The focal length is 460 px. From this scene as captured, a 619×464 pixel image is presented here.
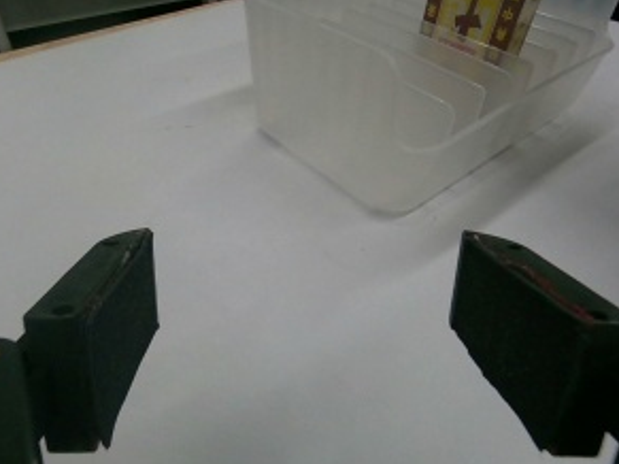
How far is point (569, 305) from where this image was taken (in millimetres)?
76

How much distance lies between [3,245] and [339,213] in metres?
0.18

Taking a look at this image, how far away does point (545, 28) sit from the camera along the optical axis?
33.1cm

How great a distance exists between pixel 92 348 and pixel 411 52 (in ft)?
0.94

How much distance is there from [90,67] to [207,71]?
0.322 feet

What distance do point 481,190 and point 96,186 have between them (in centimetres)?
23.2

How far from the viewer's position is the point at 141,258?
8.9 cm

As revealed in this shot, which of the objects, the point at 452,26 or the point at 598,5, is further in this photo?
the point at 598,5

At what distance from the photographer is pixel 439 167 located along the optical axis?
0.25 m

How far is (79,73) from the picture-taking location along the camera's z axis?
362 mm

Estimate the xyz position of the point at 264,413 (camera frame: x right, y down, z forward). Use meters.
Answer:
(-0.018, 0.071, 0.180)

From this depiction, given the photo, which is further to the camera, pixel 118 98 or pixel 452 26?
pixel 118 98

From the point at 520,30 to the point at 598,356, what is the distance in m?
0.26

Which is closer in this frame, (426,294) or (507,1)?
(426,294)

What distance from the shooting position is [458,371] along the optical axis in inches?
7.97

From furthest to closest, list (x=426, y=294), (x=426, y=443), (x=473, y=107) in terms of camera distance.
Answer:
(x=473, y=107), (x=426, y=294), (x=426, y=443)

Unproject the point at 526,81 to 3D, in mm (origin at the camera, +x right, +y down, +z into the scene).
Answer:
(124, -86, 280)

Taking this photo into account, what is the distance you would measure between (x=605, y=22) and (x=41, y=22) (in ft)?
5.53

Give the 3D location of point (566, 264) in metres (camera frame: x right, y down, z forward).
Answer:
(0.133, 0.017, 0.254)

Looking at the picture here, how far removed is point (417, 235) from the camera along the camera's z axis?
25.9 cm

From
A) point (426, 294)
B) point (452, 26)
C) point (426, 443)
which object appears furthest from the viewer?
point (452, 26)

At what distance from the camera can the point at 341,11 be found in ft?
1.05

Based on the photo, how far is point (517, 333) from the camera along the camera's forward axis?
8.6cm
